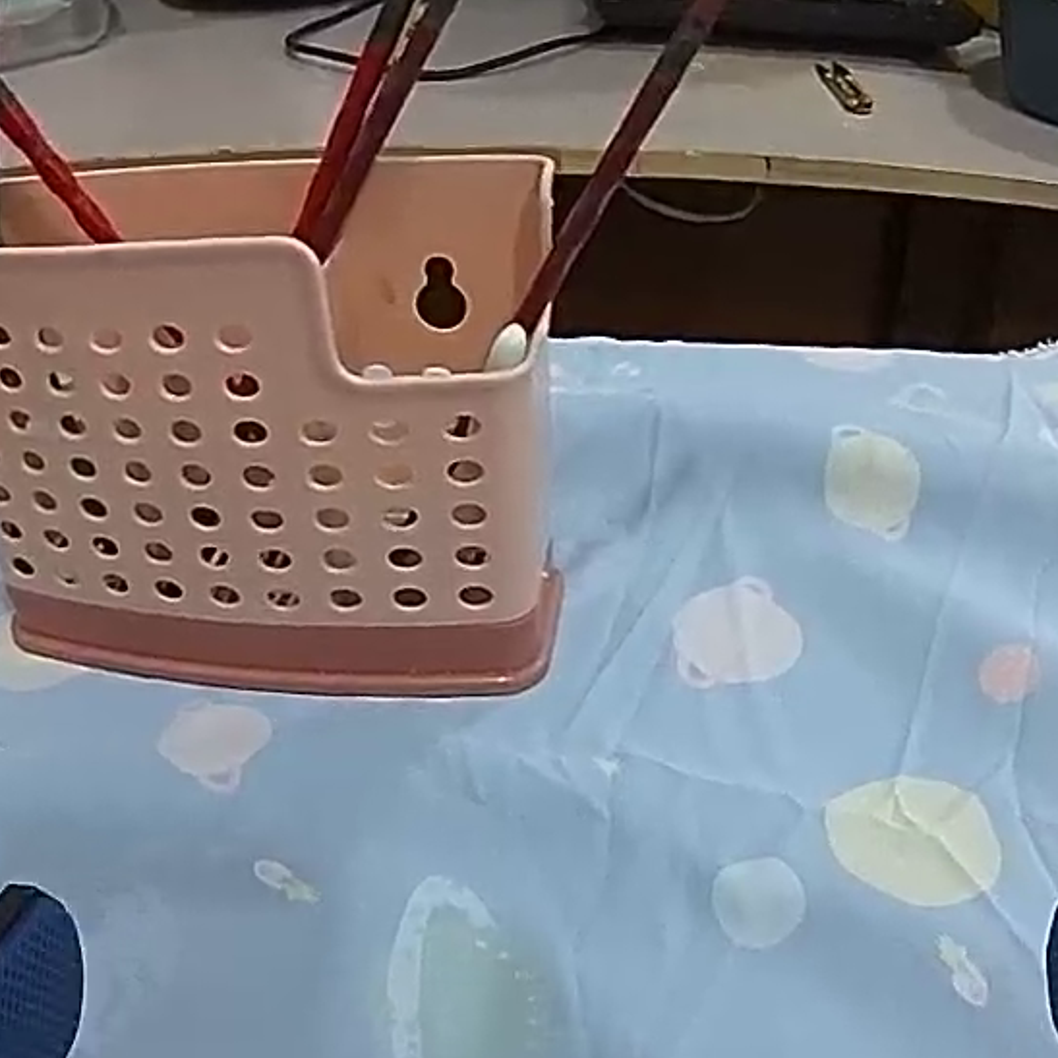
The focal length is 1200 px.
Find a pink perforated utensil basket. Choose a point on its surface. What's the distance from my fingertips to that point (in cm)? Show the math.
Where the fingertips would meet: at (577, 896), depth: about 12.9 cm
Pink perforated utensil basket: at (209, 492), depth: about 32.8 cm
Ahead = object depth - fingertip depth = 32.8 - 12.9 = 19.9 cm
Right of the fingertips: about -10.2 cm
Down from the fingertips: about -5.7 cm
Total distance = sqrt(ahead^2 + right^2 + down^2) = sqrt(19.9^2 + (-10.2)^2 + (-5.7)^2) = 23.1 cm
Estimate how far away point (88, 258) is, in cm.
28.3
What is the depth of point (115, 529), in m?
0.342
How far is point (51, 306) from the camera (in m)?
0.296
